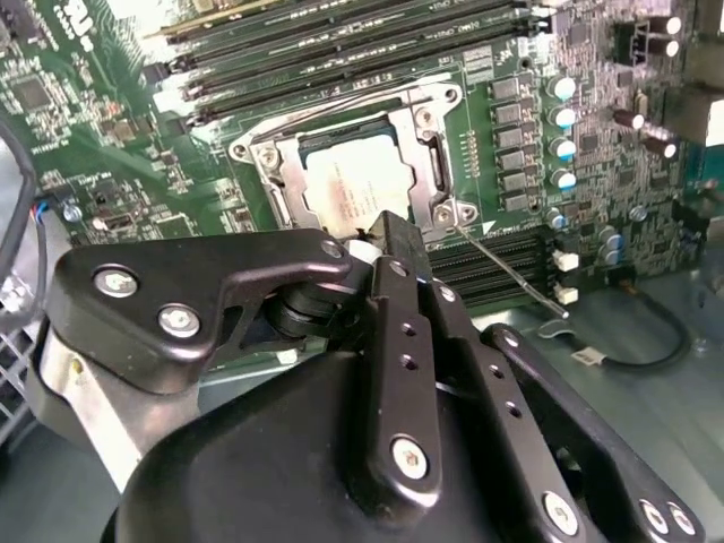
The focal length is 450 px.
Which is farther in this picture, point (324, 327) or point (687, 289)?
point (687, 289)

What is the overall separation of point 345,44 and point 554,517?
6.66 inches

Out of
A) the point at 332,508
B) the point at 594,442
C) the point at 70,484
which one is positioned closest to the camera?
the point at 332,508

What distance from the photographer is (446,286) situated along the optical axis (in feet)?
0.421

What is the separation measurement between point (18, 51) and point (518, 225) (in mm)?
227

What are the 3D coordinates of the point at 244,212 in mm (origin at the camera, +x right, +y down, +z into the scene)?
(-54, -27, 212)

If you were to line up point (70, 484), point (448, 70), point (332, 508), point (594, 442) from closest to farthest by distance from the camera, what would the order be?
point (332, 508), point (594, 442), point (448, 70), point (70, 484)

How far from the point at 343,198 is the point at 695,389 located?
16.5cm

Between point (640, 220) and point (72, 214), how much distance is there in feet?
0.893

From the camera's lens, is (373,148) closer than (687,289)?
Yes

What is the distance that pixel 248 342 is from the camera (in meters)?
0.100

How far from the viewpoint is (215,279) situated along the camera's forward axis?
0.273ft

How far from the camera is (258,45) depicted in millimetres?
174

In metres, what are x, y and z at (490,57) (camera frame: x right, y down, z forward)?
(0.053, -0.086, 0.181)

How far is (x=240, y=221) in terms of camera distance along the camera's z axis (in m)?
0.215

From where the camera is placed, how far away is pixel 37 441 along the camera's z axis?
0.253 m

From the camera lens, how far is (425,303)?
0.390 feet

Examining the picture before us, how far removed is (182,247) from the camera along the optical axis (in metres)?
0.087

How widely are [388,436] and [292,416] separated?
0.015 meters

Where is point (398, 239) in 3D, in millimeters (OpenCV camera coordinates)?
(12, -10, 144)

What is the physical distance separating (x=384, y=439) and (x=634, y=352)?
184 mm

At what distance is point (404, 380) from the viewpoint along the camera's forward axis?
3.02 inches

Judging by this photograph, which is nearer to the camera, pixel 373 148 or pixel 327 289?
pixel 327 289
